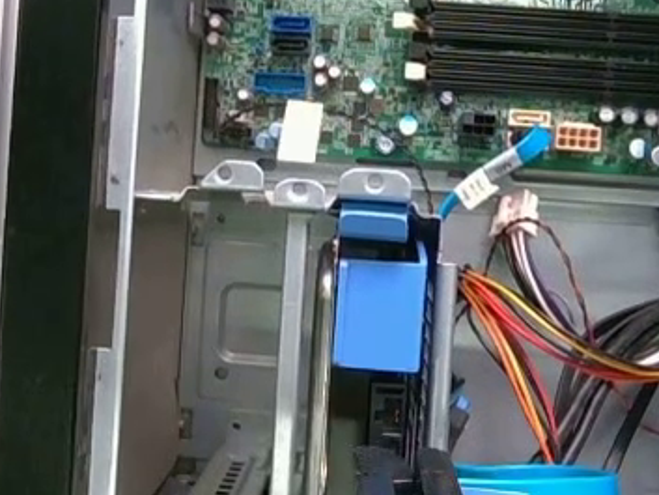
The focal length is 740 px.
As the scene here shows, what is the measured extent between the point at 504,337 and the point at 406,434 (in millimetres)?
96

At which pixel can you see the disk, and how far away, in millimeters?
(381, 303), 178 millimeters

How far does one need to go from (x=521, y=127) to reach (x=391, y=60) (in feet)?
0.20

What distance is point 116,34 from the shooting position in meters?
0.17

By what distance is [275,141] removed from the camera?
314mm

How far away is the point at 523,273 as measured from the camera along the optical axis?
0.990 ft

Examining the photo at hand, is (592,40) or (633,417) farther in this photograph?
(633,417)

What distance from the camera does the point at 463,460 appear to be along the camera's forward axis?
33.5 cm

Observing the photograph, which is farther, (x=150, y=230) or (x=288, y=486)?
(x=150, y=230)

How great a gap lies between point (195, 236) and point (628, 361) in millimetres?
188

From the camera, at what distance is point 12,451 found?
0.555 ft

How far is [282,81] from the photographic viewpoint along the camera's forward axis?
31.2 cm

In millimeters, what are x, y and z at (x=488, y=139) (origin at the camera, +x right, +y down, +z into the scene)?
(68, -46, 311)

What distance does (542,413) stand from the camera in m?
0.27

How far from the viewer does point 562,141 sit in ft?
0.99

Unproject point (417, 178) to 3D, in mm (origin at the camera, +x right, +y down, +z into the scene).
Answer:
(39, -31, 325)

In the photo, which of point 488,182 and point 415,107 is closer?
point 488,182

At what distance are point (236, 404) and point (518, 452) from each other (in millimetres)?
128
